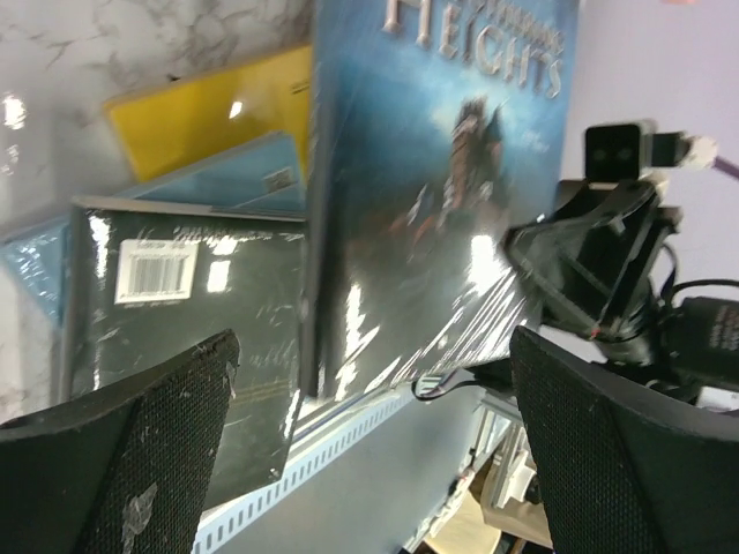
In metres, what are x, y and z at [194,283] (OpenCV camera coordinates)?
(-0.093, 0.002, 0.232)

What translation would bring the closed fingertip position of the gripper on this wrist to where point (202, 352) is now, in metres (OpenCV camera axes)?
(-0.046, 0.002, -0.026)

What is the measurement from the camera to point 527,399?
0.13 metres

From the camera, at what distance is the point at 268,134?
254mm

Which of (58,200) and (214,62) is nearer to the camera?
(58,200)

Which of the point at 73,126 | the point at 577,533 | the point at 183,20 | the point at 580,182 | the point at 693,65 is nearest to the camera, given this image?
the point at 577,533

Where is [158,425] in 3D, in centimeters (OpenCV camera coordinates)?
(-4.7, 3.2, 9.8)

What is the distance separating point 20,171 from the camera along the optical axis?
19.4 cm

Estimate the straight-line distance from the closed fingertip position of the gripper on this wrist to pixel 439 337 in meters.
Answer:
0.07

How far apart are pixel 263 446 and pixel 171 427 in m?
0.24

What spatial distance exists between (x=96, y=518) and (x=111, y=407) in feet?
0.06

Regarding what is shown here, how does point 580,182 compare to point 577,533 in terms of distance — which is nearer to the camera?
point 577,533

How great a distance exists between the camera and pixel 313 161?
15.7 centimetres

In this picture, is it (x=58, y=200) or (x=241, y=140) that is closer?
(x=58, y=200)

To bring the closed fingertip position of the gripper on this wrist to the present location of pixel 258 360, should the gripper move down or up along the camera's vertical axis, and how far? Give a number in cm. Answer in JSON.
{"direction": "down", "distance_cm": 3.3}

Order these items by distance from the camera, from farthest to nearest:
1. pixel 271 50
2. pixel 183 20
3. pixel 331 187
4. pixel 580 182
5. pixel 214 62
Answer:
pixel 580 182 → pixel 271 50 → pixel 214 62 → pixel 183 20 → pixel 331 187

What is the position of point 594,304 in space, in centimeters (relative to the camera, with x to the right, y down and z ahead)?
(12.4, 1.4, 25.6)

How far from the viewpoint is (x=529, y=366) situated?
0.13 metres

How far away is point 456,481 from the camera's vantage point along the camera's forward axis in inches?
40.17

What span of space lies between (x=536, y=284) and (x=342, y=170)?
138mm

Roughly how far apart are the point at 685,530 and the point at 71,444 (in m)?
0.10

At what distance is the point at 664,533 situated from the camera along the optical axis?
71mm

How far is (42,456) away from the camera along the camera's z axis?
64mm

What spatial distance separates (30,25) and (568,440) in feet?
0.80

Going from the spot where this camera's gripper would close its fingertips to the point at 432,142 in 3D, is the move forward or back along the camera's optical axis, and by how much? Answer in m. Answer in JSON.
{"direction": "forward", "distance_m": 0.031}

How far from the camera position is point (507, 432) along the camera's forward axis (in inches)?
53.25

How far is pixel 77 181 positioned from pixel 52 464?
18.9 cm
